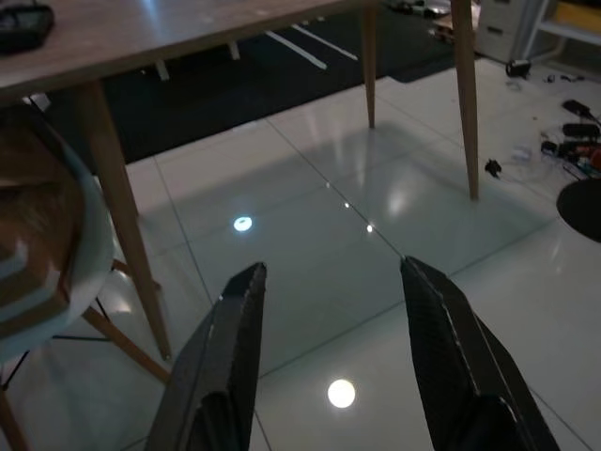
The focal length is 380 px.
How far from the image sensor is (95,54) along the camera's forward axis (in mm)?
512

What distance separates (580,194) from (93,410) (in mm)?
1458

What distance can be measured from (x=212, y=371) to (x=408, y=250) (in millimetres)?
1073

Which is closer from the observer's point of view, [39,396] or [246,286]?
[246,286]

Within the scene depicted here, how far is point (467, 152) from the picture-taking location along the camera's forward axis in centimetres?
113.2

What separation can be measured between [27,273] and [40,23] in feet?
1.227

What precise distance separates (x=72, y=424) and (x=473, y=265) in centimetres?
103.0

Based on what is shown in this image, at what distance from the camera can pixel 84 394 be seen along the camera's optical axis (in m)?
0.867

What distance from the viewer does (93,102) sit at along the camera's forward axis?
0.569 meters

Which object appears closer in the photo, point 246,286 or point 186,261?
point 246,286

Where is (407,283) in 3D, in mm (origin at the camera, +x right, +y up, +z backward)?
(29, -16, -108)

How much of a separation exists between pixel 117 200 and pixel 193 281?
18.32 inches

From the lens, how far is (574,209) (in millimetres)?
1148

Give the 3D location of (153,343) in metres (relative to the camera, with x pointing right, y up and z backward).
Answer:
(-0.374, -0.294, -0.948)

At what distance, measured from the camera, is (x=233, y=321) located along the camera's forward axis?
0.268ft

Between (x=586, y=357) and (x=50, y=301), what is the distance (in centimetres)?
102.2

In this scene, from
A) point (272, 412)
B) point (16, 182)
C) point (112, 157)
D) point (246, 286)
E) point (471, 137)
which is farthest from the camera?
point (471, 137)

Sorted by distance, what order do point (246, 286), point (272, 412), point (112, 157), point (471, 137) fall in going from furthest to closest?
point (471, 137), point (272, 412), point (112, 157), point (246, 286)

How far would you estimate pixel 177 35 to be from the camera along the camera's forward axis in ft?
1.784

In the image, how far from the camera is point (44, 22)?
1.907ft

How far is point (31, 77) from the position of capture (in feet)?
1.517

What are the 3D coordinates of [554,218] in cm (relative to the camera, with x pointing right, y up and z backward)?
(74.3, 1.8, -113.9)

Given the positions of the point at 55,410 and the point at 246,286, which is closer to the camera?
the point at 246,286
